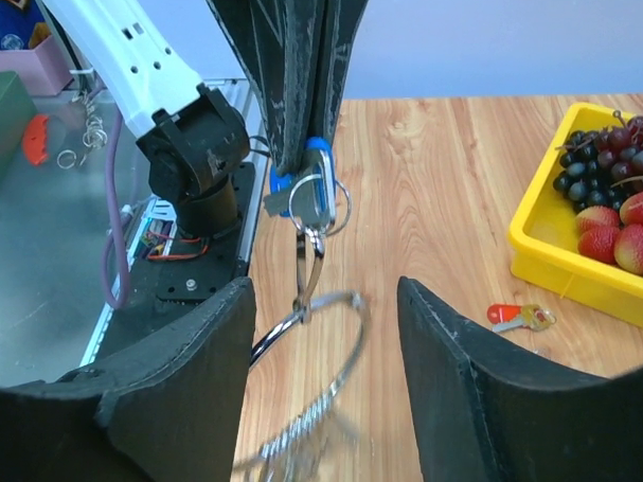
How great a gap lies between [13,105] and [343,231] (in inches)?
19.26

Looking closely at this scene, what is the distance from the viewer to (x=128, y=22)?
1.153ft

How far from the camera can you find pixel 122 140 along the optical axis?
0.610 m

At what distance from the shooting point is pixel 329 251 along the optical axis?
469mm

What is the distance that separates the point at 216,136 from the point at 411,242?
22.0 cm

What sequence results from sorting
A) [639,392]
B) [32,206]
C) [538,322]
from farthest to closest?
[32,206] → [538,322] → [639,392]

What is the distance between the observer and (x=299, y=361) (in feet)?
1.277

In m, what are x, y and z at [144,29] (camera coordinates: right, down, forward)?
(-0.140, -0.168, 0.360)

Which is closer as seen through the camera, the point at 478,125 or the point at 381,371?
the point at 381,371

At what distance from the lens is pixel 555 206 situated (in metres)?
0.480

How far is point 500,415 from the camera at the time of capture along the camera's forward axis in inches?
2.38

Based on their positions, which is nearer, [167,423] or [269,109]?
[167,423]

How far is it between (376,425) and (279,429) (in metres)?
0.075

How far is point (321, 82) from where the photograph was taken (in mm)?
126

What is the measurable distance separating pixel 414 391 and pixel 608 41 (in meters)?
0.698

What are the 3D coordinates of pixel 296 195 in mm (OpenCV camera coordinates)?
(-8, -14, 138)

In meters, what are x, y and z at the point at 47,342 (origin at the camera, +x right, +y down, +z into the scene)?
(-0.247, 0.092, 0.413)

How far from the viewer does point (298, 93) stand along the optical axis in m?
0.125

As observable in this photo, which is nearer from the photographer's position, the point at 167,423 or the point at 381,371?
the point at 167,423

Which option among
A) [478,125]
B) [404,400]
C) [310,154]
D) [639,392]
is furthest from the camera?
[478,125]

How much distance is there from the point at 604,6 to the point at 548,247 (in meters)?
0.423

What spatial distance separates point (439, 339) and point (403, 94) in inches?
25.46

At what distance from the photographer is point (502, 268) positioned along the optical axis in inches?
17.33
